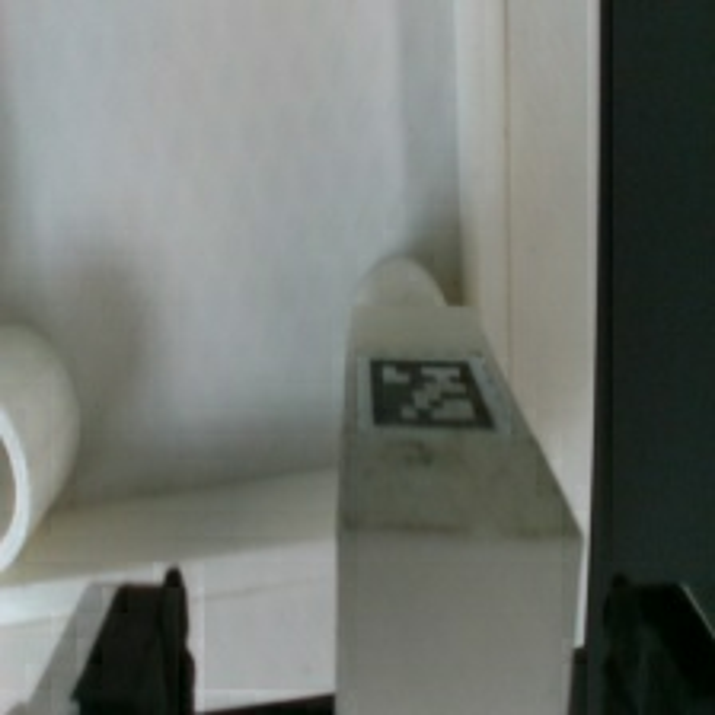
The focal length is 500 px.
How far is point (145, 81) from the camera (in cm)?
14.2
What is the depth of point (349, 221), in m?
0.149
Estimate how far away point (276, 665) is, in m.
0.141
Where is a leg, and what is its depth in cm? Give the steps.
Pixel: (448, 480)
Endpoints: (343, 509), (569, 509)
Span in pixels = 569 − 343 = 226 px
Physical span ≈ 3.1 cm
Depth = focal length × physical span ÷ span in pixels = 500 × 3.1 ÷ 226 = 6.9 cm
